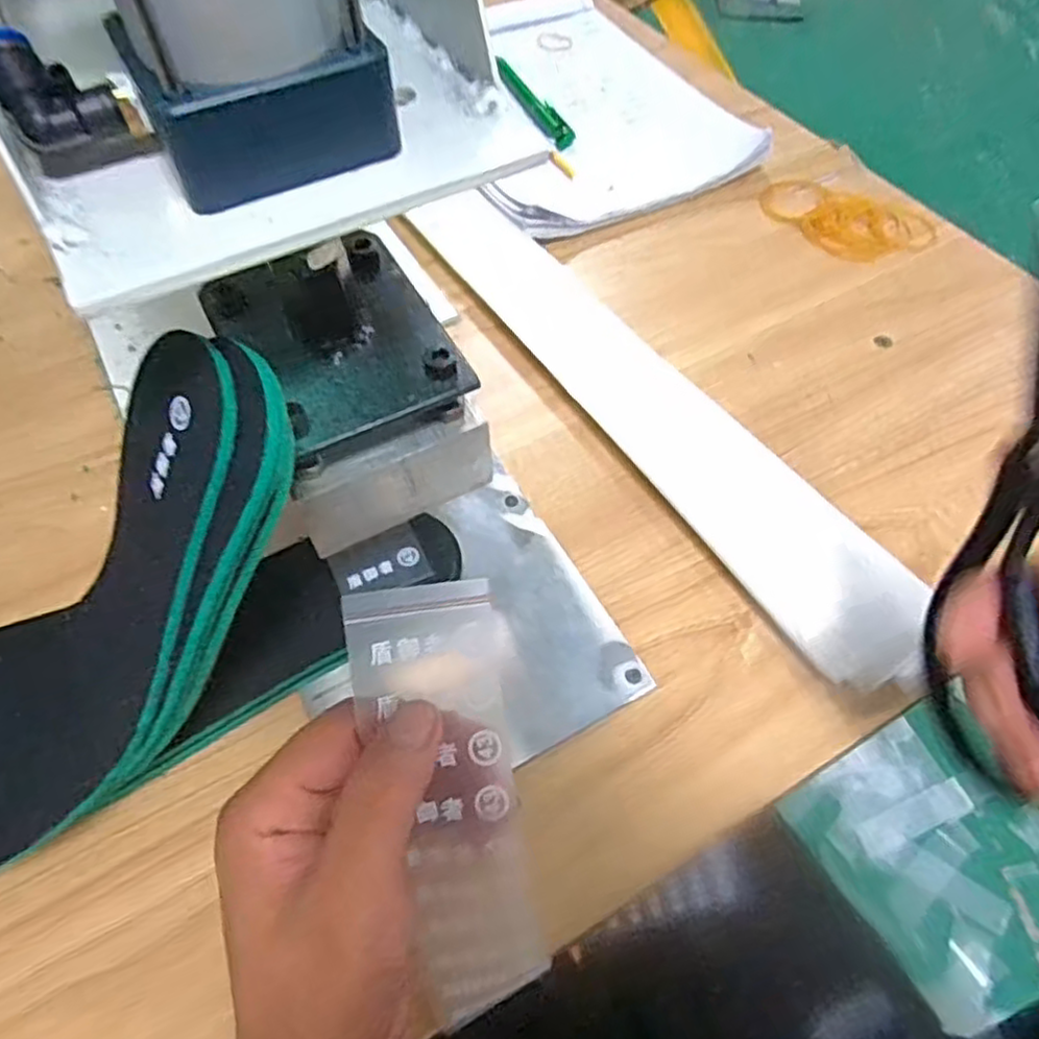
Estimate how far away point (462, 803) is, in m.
0.21
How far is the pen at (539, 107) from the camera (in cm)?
58.1
